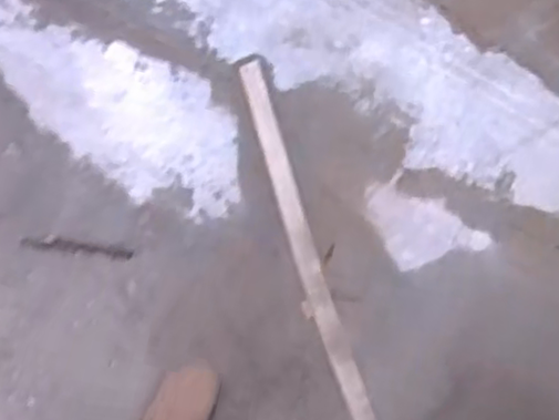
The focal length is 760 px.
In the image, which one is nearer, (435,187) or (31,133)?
(31,133)

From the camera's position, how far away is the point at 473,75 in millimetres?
1383

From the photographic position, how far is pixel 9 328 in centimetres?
106.2

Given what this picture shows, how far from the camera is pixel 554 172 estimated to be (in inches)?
54.57

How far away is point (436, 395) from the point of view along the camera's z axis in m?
1.236

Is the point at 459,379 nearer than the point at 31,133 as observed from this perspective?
No

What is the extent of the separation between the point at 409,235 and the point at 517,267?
0.676ft

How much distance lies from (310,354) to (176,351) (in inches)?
8.32

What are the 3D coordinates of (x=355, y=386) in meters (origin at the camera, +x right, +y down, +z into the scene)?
(0.116, 0.271, 1.197)

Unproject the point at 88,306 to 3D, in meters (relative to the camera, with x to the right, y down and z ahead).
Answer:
(-0.279, 0.140, 1.095)

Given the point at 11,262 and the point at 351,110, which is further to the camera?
the point at 351,110

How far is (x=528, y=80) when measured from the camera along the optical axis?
1.421 metres

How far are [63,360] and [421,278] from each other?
58.3 centimetres

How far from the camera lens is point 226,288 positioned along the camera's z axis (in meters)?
1.161

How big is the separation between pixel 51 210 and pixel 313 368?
46.5 cm

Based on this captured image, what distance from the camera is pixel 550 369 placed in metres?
1.313

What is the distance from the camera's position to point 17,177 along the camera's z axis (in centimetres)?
110.8

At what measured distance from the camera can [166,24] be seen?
1231mm

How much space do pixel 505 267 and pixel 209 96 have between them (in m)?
0.582

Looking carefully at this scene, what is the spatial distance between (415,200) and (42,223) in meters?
0.617

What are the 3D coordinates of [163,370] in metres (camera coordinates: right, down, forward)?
(-0.168, 0.230, 1.093)
